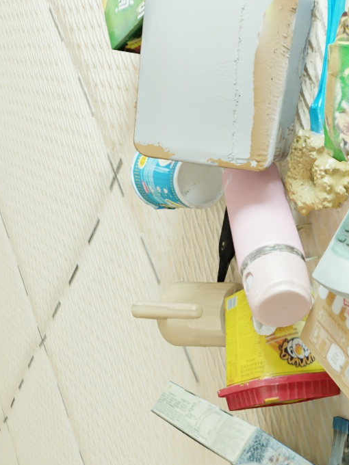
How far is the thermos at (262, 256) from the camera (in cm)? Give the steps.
Edges: (248, 170), (284, 327)
Real size parallel to the image plane: about 16.3 cm
Apparent size = sqrt((284 - 248)^2 + (327 - 170)^2) = 161 px
Focal length: about 630 px
Depth = focal length * real size / apparent size = 630 * 16.3 / 161 = 63.8 cm
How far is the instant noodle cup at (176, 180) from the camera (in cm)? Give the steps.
Edges: (131, 177), (222, 194)
Real size parallel to the image plane: about 11.4 cm
Apparent size = sqrt((222 - 131)^2 + (194 - 177)^2) = 93 px
Depth = focal length * real size / apparent size = 630 * 11.4 / 93 = 77.2 cm
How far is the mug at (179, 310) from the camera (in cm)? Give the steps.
Edges: (131, 312), (241, 286)
Real size parallel to the image plane: about 13.7 cm
Apparent size = sqrt((241 - 131)^2 + (312 - 286)^2) = 113 px
Depth = focal length * real size / apparent size = 630 * 13.7 / 113 = 76.4 cm
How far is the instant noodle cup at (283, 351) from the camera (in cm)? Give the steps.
Edges: (218, 391), (339, 391)
Real size parallel to the image plane: about 13.1 cm
Apparent size = 339 - 218 = 121 px
Depth = focal length * real size / apparent size = 630 * 13.1 / 121 = 68.2 cm
